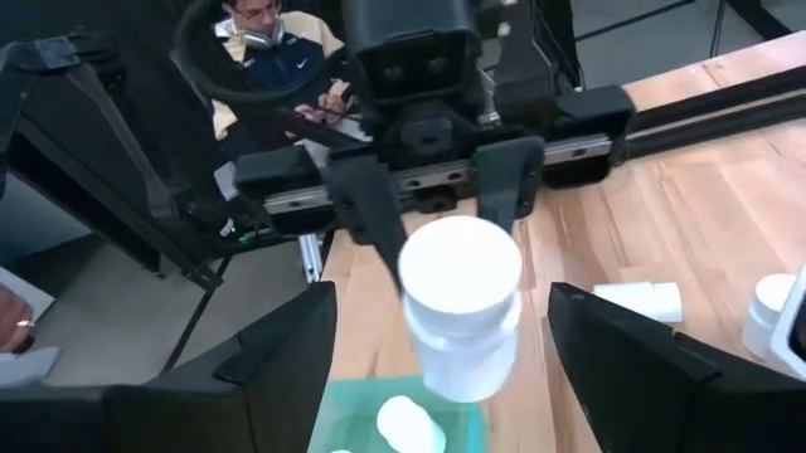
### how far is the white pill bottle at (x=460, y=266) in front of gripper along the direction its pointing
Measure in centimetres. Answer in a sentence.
I'd say 1.3 centimetres.

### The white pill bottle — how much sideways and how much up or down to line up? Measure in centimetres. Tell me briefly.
0.4 centimetres right and 0.3 centimetres up, roughly.

